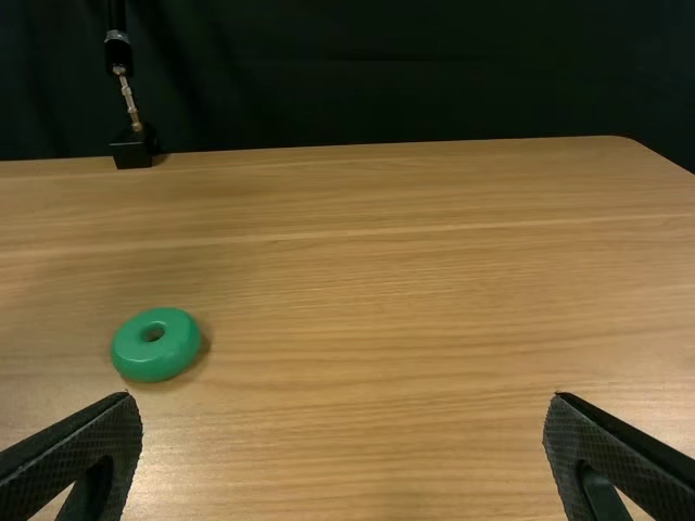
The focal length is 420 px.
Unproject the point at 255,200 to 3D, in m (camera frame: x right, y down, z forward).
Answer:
(-0.096, -0.070, 0.477)

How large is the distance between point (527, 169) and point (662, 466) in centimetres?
52.4

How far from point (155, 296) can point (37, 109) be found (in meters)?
0.540

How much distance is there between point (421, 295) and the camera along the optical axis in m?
0.342

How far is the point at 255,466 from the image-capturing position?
0.759 ft

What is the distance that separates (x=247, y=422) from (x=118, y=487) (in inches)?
6.84

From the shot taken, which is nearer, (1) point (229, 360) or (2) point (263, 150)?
(1) point (229, 360)

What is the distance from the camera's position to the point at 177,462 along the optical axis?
9.19 inches

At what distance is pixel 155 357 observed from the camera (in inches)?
10.62

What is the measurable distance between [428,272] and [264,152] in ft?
1.095

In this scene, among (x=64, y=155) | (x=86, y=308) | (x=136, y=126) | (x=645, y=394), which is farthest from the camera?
(x=64, y=155)

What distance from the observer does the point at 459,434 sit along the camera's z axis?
244mm

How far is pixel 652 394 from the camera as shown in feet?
0.865

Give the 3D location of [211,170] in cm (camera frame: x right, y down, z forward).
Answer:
(-16.7, -11.8, 54.2)

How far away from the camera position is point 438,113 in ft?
2.209

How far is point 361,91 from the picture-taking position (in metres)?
0.656

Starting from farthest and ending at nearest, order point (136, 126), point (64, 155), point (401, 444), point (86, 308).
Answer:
point (64, 155) → point (136, 126) → point (86, 308) → point (401, 444)

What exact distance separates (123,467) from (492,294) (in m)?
0.305

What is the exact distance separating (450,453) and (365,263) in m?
0.183

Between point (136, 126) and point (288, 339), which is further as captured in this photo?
point (136, 126)

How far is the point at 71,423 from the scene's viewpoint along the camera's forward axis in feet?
0.245

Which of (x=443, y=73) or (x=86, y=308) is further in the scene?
(x=443, y=73)

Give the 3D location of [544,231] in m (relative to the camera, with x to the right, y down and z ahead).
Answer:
(0.202, -0.030, 0.416)
